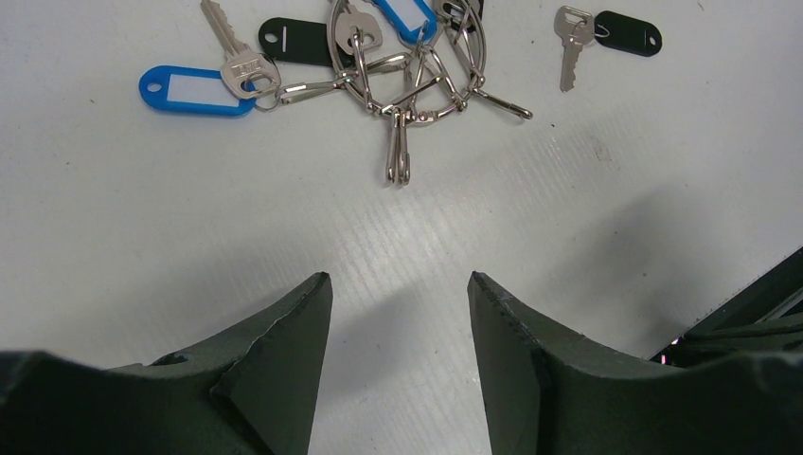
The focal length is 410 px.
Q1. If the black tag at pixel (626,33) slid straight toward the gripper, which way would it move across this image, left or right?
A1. Left

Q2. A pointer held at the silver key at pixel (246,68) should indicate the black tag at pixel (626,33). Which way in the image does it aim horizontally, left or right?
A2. Right

